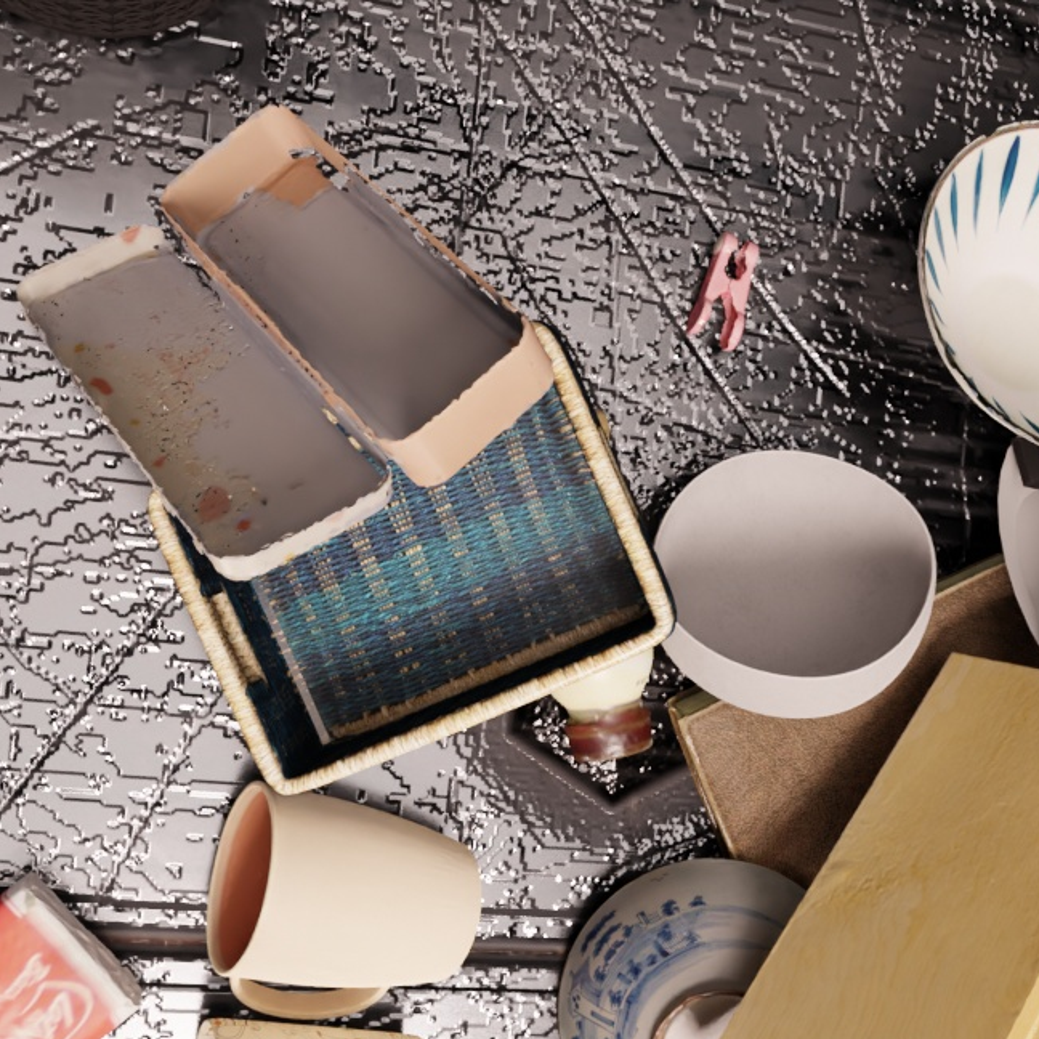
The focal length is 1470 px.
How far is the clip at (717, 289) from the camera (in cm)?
73.3
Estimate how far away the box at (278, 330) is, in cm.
59.2
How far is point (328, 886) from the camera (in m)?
0.62
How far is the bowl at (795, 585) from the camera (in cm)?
70.1
